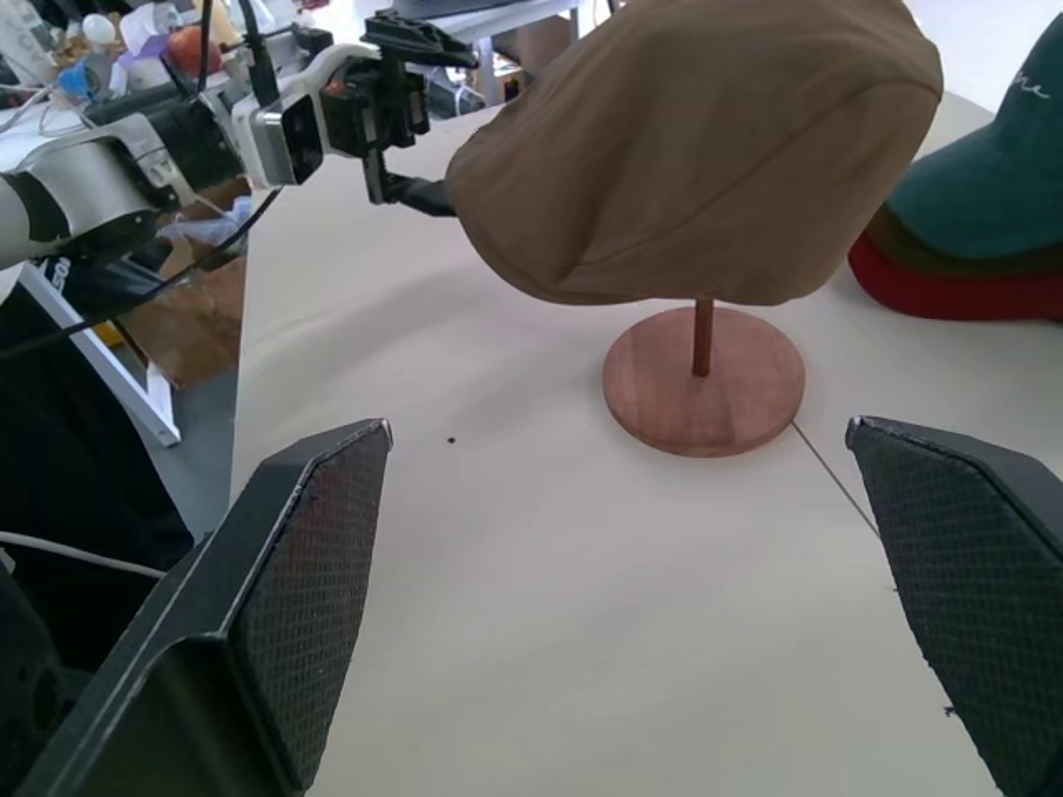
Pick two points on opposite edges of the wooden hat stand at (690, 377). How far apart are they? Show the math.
True size ≈ 13.6 cm
Edge pixels: (603, 377), (803, 377)
Size in pixels = 803 - 603 = 200 px
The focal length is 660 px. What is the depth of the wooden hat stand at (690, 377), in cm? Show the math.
Distance = focal length * true size / size in pixels = 660 * 13.6 / 200 = 44.9 cm
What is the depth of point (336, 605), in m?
0.079
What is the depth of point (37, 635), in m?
0.353
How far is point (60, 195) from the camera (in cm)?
36.9
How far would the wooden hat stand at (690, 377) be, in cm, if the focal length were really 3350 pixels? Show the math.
Distance = focal length * true size / size in pixels = 3350 * 13.6 / 200 = 227.8 cm
